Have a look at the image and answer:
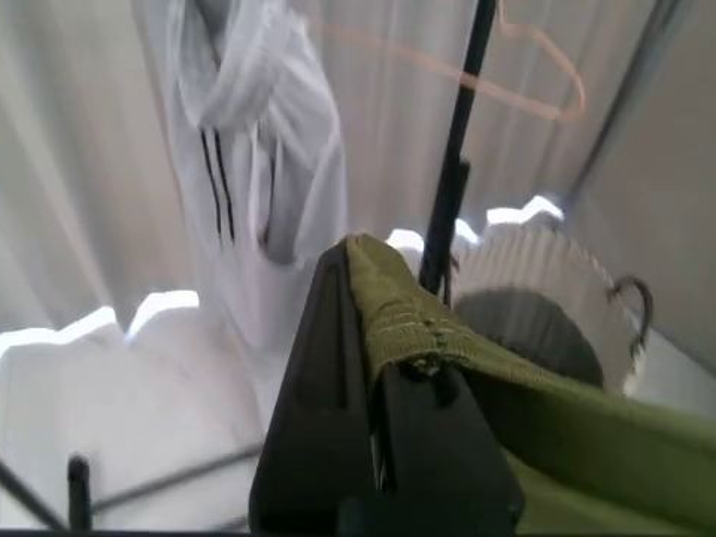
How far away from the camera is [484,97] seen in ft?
4.522

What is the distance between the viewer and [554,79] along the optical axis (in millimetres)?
1483

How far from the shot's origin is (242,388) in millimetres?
1225

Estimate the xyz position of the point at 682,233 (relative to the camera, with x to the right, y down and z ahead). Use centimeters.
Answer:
(88.2, -9.6, 140.4)

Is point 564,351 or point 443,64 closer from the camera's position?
point 564,351

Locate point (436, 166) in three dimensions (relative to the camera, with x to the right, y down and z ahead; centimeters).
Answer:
(23.0, -30.5, 147.9)

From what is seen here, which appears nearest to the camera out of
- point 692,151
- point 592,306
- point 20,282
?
point 592,306

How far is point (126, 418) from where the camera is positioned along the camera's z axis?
1137mm

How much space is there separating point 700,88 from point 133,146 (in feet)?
4.613

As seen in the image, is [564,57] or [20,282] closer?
[20,282]

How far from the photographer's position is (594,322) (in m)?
0.986

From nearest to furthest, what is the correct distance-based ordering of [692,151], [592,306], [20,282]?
[592,306]
[20,282]
[692,151]

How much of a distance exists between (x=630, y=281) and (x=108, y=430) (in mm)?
1148

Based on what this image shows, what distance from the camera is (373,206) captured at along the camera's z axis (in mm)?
1496

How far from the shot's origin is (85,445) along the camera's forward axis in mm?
1078

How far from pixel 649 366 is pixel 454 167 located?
1.061 meters

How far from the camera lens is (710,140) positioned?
4.278 ft

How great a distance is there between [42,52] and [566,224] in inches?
63.27

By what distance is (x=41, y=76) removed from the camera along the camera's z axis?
0.891m

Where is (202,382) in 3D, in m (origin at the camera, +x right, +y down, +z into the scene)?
(-0.407, 0.298, 1.230)

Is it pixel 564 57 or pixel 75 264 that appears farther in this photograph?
pixel 564 57

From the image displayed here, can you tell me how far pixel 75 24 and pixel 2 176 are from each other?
373mm

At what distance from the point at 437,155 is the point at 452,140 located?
82.0cm
